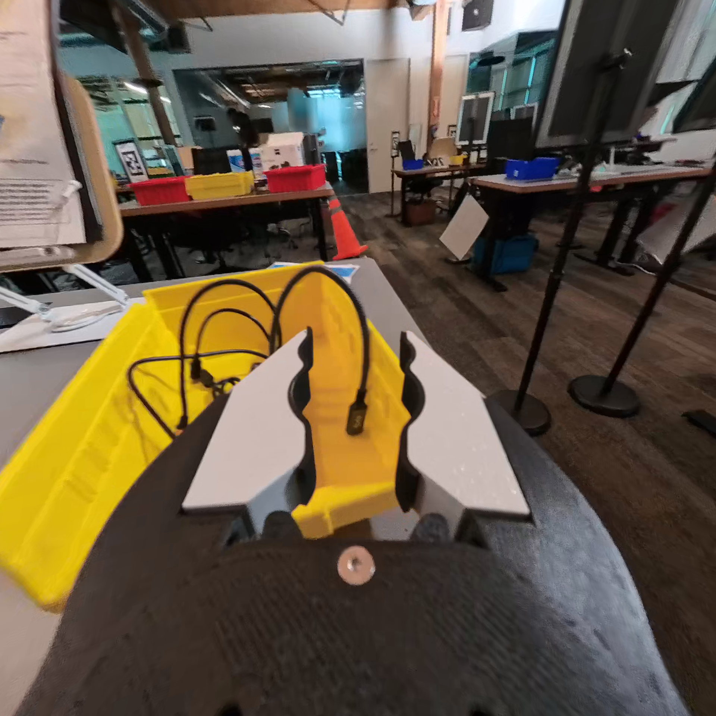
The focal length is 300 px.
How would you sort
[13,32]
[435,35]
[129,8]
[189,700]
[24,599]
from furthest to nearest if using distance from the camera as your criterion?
[435,35] → [129,8] → [13,32] → [24,599] → [189,700]

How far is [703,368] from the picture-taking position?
4.499 ft

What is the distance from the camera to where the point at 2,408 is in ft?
1.148

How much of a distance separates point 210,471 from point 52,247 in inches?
19.72

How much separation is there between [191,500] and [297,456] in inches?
0.92

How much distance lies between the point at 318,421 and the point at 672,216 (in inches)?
120.42

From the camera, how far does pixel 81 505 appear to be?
0.176m

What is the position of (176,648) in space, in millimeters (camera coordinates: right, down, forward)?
(-25, 40, 41)

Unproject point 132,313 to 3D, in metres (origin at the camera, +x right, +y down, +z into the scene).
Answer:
(-0.222, -0.044, 0.296)

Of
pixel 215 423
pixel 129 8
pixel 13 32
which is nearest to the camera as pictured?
pixel 215 423

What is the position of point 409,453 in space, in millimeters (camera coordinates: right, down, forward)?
(13, 24, 74)

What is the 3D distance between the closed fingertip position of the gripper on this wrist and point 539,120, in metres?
0.921

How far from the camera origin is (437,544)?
5.3 centimetres

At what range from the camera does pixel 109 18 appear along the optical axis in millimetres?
4248

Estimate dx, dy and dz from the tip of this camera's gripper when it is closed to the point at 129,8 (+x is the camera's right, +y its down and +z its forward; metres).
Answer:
(-2.981, -4.561, 3.774)

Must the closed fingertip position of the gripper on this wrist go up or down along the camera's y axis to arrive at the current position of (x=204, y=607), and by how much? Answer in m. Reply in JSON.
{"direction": "down", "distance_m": 0.052}

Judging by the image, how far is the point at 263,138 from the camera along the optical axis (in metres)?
2.470

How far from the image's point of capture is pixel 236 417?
0.275ft

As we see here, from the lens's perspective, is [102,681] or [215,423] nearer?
[102,681]

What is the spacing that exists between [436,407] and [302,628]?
0.196 ft

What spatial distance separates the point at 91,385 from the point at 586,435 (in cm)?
140.9

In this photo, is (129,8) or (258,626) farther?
(129,8)

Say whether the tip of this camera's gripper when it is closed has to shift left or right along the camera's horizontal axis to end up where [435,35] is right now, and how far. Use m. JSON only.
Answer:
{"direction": "right", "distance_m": 1.281}

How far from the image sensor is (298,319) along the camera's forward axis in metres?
0.408

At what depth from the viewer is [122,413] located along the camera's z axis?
236mm

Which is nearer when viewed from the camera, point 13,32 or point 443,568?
point 443,568

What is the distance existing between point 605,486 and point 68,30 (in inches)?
316.05
